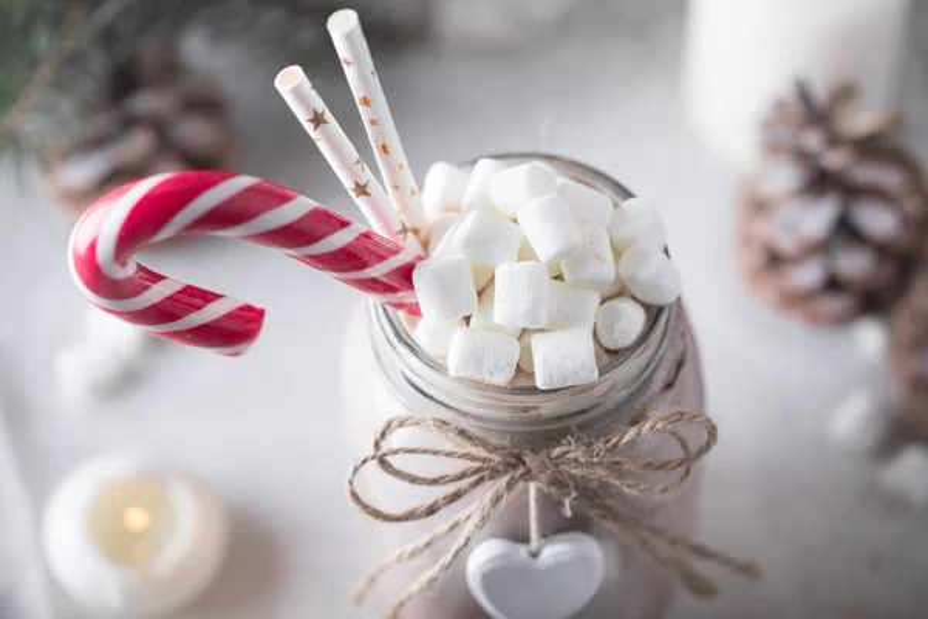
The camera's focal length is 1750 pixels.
The span of the pine cone at (831, 211) from edge to edge is 5.2 centimetres.
To fit around the marshmallow at (483, 356), the fingers should spread 1.4 centimetres.
The pine cone at (831, 211) and the marshmallow at (483, 356) are 17.5 centimetres apart.
